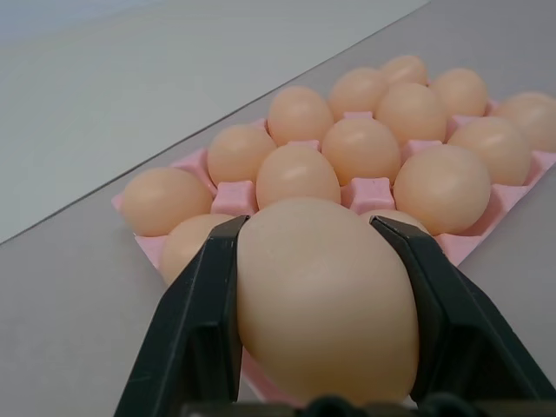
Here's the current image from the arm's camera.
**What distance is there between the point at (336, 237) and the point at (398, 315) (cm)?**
~2.0 centimeters

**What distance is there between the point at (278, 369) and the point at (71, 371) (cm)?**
~10.9 centimeters

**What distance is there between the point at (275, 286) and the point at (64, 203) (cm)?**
~19.2 centimeters

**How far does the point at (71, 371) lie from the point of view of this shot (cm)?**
~13.3 centimeters

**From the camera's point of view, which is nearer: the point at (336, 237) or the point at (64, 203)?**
the point at (336, 237)

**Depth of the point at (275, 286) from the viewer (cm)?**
~6.7 centimeters

